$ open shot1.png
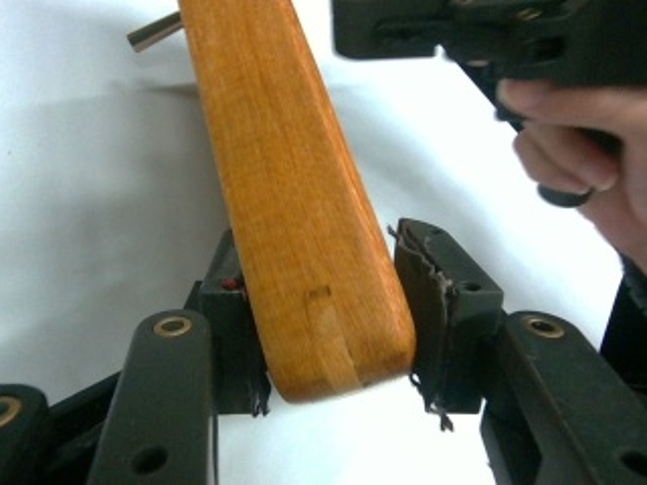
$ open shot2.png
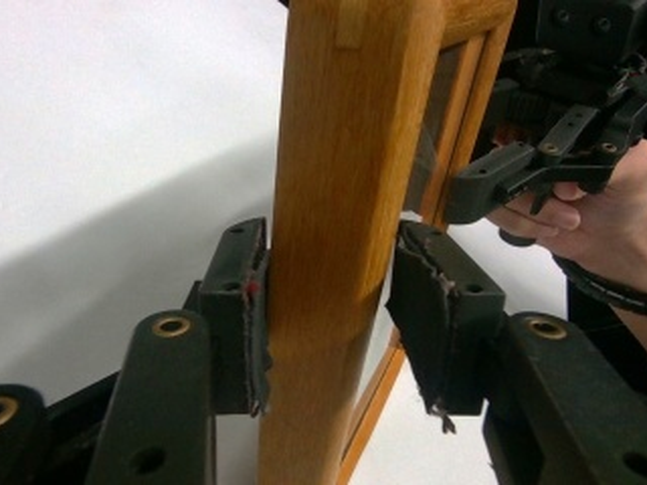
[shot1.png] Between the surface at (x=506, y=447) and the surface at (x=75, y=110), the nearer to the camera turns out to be the surface at (x=506, y=447).
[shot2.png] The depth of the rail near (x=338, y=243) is 79 millimetres.
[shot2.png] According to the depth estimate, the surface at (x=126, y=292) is 182 millimetres from the camera.
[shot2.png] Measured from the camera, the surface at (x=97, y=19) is 300 millimetres away.
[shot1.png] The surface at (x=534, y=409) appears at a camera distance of 63 millimetres.
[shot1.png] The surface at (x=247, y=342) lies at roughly 82 millimetres from the camera.
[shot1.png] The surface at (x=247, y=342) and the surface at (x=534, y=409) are 48 millimetres apart.
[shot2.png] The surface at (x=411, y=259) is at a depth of 87 millimetres.
